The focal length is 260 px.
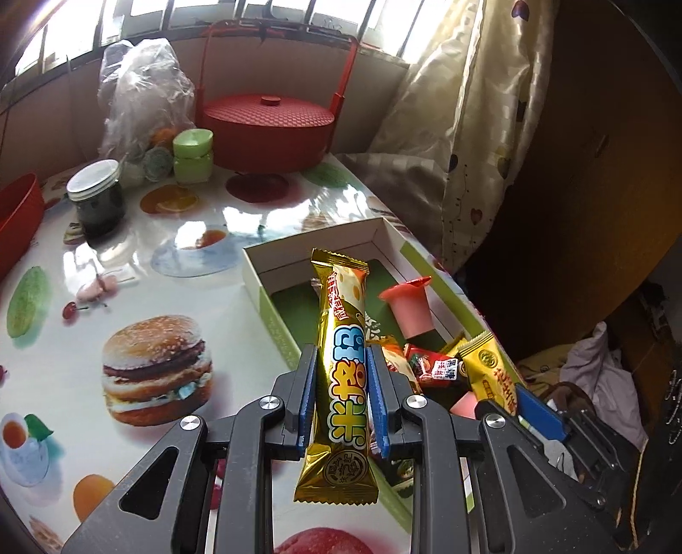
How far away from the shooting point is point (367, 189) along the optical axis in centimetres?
36.8

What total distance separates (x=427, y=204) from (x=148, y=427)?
0.612 metres

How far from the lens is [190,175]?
0.265m

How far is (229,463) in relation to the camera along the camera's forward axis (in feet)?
0.169

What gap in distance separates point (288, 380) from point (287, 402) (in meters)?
0.014

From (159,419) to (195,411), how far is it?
28mm

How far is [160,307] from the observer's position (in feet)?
0.575

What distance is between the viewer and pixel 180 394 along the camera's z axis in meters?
0.142

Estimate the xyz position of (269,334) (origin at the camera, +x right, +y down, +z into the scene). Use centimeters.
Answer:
(-5.2, 3.6, 19.0)

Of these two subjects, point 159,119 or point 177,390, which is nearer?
point 177,390

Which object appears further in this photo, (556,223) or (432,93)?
(556,223)

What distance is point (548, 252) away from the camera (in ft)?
2.077

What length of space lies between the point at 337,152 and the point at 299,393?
25.61 inches

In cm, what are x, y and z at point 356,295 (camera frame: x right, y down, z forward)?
(0.9, 0.5, 13.4)

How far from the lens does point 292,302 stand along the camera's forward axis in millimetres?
210

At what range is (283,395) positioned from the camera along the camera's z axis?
8.4cm

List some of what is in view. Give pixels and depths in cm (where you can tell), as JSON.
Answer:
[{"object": "clear plastic bag", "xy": [141, 90]}, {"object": "white lid", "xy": [94, 177]}, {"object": "open box", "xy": [273, 260], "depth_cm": 21.2}, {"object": "worktop", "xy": [128, 264], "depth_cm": 18.7}, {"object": "long gold snack bar", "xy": [343, 341], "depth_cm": 11.5}, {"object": "green jar", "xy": [193, 156], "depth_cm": 24.8}]
